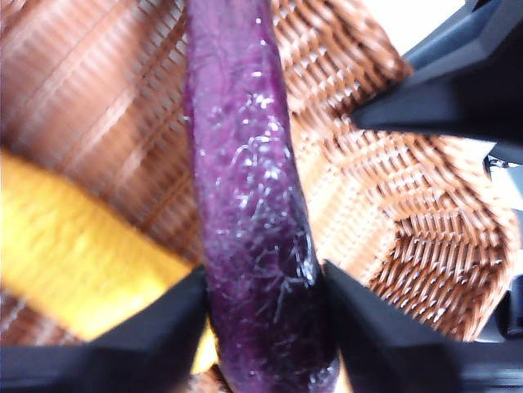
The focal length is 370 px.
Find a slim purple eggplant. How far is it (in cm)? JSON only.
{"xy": [267, 302], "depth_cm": 9.7}
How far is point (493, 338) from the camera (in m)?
0.316
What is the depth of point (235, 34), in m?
0.105
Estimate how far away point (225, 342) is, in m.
0.099
